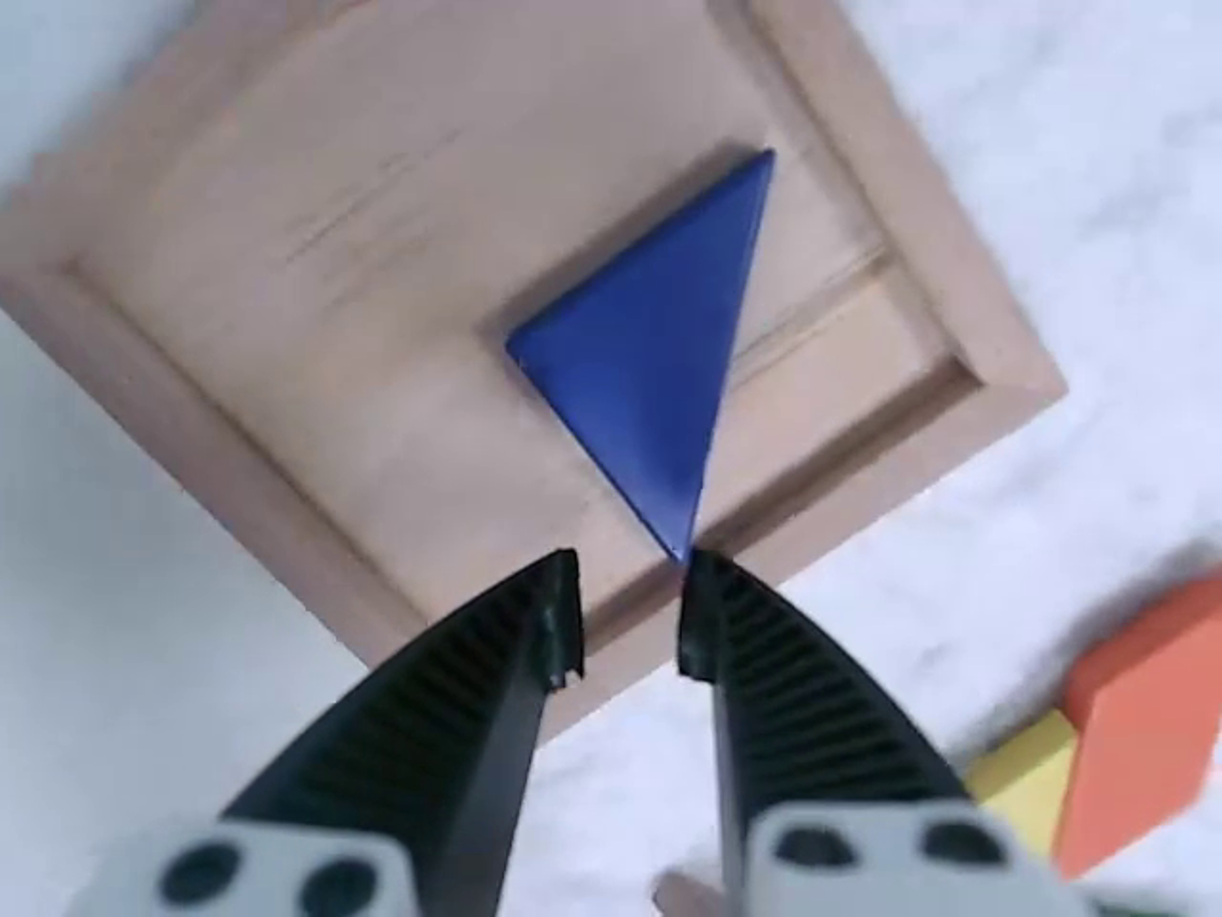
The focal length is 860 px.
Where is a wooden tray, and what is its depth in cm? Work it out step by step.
Pixel: (281, 256)
Edge pixels: (193, 492), (861, 46)
Apparent size = √((861 − 193)² + (492 − 46)²) = 803 px
True size ≈ 12.2 cm
Distance = focal length × true size ÷ apparent size = 860 × 12.2 ÷ 803 = 13.1 cm
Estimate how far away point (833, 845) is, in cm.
7.5
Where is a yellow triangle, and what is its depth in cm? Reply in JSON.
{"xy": [1020, 782], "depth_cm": 15.7}
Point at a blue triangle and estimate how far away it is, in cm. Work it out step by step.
Pixel: (631, 352)
Edge pixels: (536, 315), (730, 357)
Apparent size = √((730 − 536)² + (357 − 315)²) = 198 px
True size ≈ 3.0 cm
Distance = focal length × true size ÷ apparent size = 860 × 3.0 ÷ 198 = 13.0 cm
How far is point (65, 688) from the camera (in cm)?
16.1
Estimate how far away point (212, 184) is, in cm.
12.9
